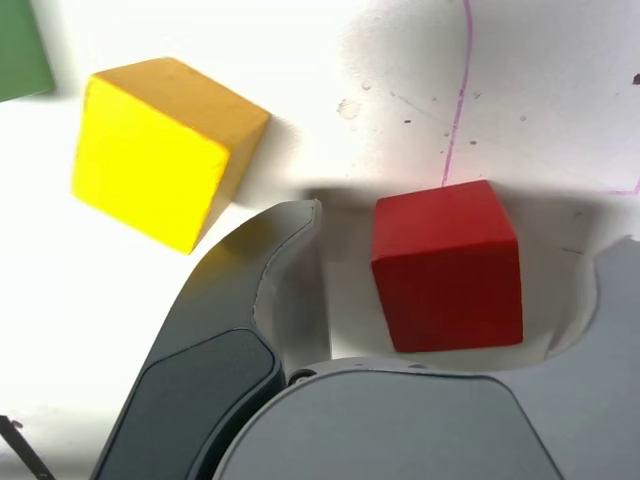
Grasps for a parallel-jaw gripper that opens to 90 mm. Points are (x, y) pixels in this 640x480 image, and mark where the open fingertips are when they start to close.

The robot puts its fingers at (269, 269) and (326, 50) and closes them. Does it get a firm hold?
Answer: No

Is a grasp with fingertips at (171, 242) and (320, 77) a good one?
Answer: Yes

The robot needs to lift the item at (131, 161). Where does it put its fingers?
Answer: [[74, 88], [304, 189]]

